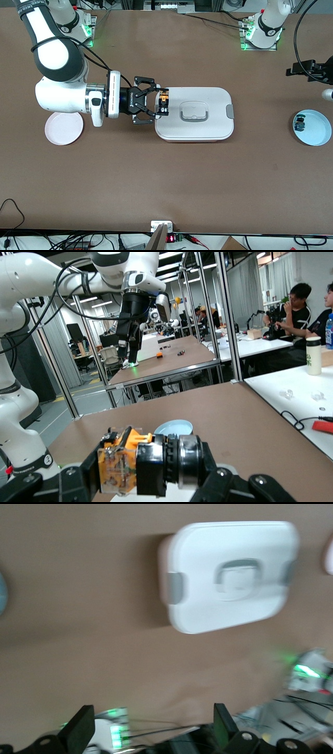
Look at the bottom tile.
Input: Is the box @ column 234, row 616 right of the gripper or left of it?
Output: Right.
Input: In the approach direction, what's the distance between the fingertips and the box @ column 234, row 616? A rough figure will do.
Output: 0.36 m.
